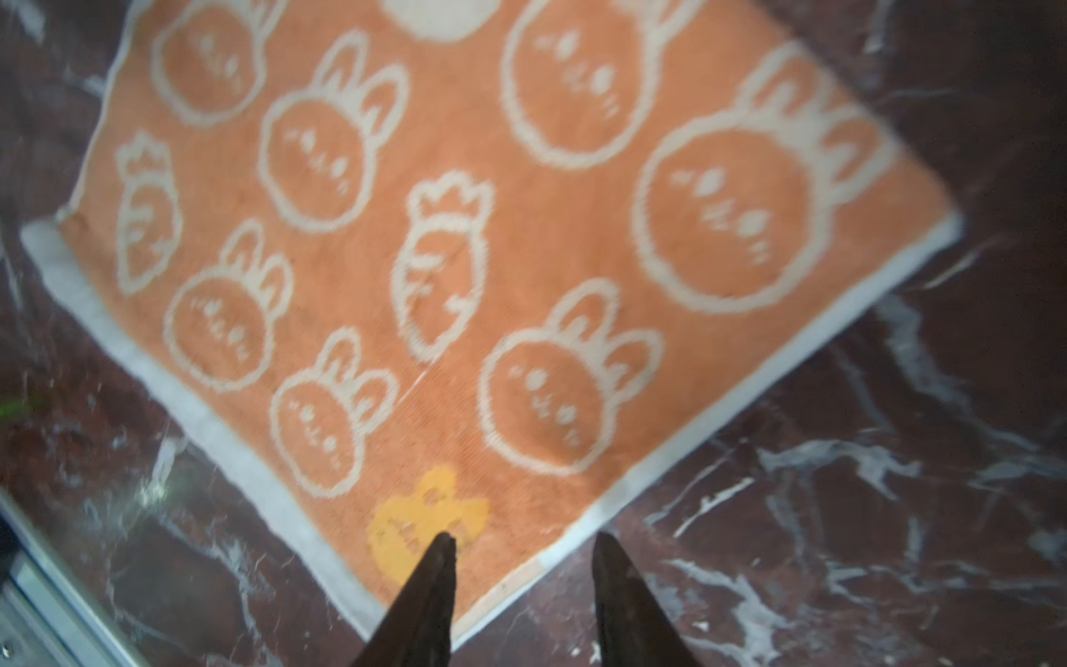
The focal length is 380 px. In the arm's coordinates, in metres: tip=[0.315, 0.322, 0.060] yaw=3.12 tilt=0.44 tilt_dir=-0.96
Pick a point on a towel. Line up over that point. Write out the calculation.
Towel: at (462, 260)
Where the gripper would land: (548, 467)
Offset right in the picture ≈ -0.033 m
Offset up in the picture ≈ 0.070 m
Picture right, in the arm's axes = (cos(yaw), sin(yaw)) = (cos(3.12), sin(3.12)) = (-1.000, 0.022)
Picture up, in the arm's axes = (-sin(yaw), cos(yaw)) = (-0.022, -1.000)
Move = offset right * picture right + offset up * picture up = -0.033 * (-1.000, 0.022) + 0.070 * (-0.022, -1.000) = (0.031, -0.071) m
Target = tip + move = (0.315, 0.322) + (0.031, -0.071) = (0.346, 0.251) m
Length of the move = sqrt(0.031^2 + (-0.071)^2) = 0.077 m
Lined up before the move (within 0.02 m)? 0.077 >= 0.02, so no
